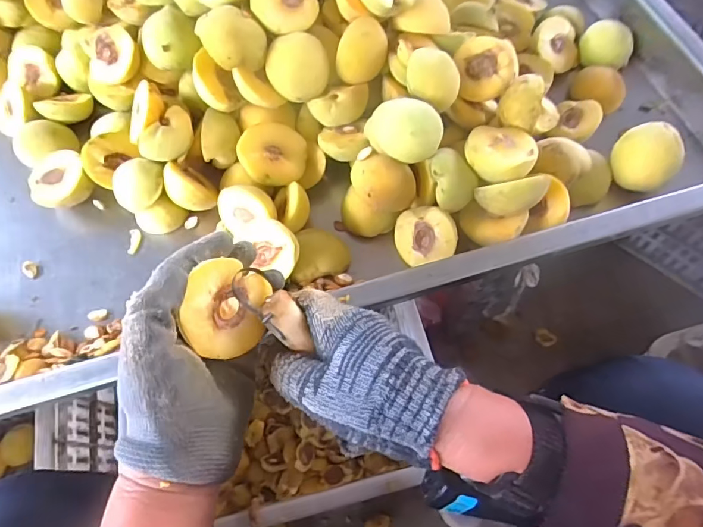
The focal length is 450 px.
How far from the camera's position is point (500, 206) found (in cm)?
38.6

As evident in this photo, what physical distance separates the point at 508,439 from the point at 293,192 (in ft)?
0.927

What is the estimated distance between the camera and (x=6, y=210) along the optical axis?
1.577ft

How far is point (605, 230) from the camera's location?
387 millimetres

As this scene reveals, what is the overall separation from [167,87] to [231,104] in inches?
4.84

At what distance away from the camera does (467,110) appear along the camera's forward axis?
44.2cm

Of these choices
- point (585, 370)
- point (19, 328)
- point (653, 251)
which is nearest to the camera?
point (585, 370)

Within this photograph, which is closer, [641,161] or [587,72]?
[641,161]

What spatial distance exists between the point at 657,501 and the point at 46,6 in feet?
2.322

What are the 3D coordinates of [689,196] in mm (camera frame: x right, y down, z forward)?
(292, -58, 388)

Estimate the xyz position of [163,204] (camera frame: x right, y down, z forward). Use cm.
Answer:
(-18.5, -5.8, 44.4)

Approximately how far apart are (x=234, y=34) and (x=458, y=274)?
0.282 m

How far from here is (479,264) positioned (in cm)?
37.3

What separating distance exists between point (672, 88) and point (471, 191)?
30.6 cm

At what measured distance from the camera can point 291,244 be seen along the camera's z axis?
391 millimetres

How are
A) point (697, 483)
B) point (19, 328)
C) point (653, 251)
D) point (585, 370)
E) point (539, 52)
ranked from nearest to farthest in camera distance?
point (697, 483)
point (585, 370)
point (19, 328)
point (539, 52)
point (653, 251)

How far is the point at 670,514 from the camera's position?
0.227 meters

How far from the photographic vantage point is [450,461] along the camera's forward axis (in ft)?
0.796

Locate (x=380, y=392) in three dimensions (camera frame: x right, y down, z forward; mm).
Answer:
(16, 70, 243)

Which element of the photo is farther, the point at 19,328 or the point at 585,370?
the point at 19,328

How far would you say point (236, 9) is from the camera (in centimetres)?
39.0

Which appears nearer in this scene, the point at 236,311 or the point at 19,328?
the point at 236,311

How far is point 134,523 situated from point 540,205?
1.272 ft
